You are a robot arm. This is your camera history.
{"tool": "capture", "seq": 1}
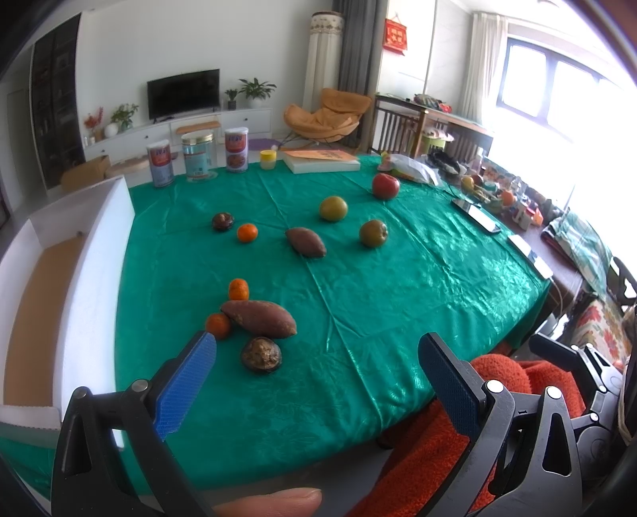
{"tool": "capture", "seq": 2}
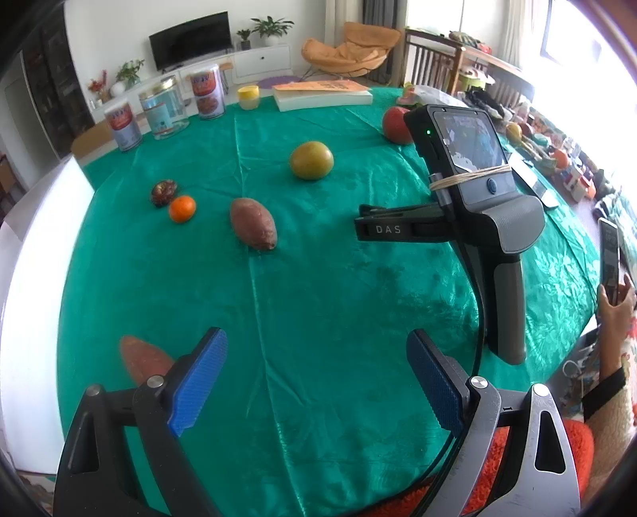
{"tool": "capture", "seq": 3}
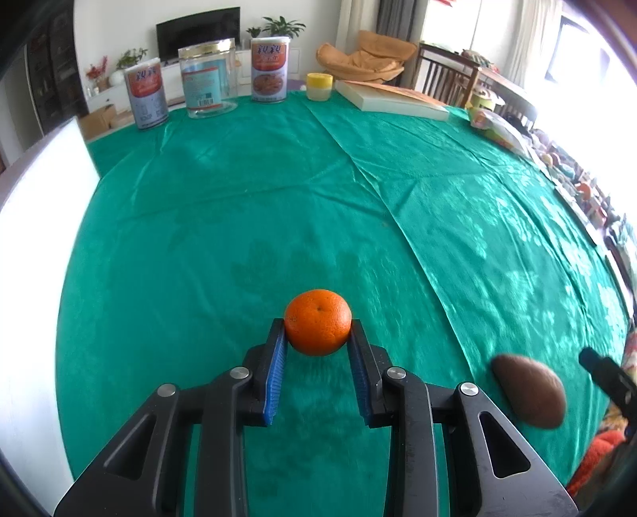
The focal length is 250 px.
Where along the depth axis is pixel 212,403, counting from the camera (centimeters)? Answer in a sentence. From the viewpoint of this photo, pixel 212,403 is 6.0 cm away.
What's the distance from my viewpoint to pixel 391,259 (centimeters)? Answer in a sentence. The camera is separated from pixel 391,259 by 17.7 cm.
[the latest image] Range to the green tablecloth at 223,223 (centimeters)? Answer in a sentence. The camera is separated from the green tablecloth at 223,223 by 18.5 cm.
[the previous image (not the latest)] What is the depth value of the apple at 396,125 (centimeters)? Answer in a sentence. In camera coordinates, the apple at 396,125 has a depth of 32.9 cm.
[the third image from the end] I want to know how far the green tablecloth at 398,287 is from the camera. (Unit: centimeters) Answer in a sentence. From the look of it, the green tablecloth at 398,287 is 35.9 cm from the camera.
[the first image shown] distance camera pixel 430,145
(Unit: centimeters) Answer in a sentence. Relative to the camera, pixel 430,145 sits at a depth of 186.5 cm.
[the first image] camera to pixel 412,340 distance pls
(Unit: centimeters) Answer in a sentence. The camera is separated from pixel 412,340 by 28.8 cm.
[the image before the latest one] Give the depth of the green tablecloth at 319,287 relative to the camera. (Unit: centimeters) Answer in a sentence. Looking through the camera, the green tablecloth at 319,287 is about 22.1 cm away.
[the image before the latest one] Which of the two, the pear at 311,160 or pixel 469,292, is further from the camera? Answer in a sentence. When the pear at 311,160 and pixel 469,292 are compared by camera distance, the farther is the pear at 311,160.
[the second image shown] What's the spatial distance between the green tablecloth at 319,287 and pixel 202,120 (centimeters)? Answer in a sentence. The vector from the green tablecloth at 319,287 to pixel 202,120 has a length of 48.4 cm.
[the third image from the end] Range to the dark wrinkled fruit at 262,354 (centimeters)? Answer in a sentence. From the look of it, the dark wrinkled fruit at 262,354 is 23.2 cm from the camera.
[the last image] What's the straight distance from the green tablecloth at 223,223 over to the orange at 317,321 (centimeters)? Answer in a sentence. In the real scene, the green tablecloth at 223,223 and the orange at 317,321 are separated by 12.2 cm, point to point.
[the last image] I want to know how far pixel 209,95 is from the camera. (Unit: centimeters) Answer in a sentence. The depth of pixel 209,95 is 28.6 cm.
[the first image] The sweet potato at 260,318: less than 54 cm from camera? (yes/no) yes
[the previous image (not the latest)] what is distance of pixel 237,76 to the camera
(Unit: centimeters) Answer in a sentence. The distance between the lens and pixel 237,76 is 198.2 cm.
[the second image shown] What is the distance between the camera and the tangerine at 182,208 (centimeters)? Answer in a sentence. Relative to the camera, the tangerine at 182,208 sits at a depth of 25.4 cm.
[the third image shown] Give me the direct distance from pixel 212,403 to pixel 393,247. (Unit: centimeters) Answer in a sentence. The straight-line distance between pixel 212,403 and pixel 393,247 is 16.3 cm.
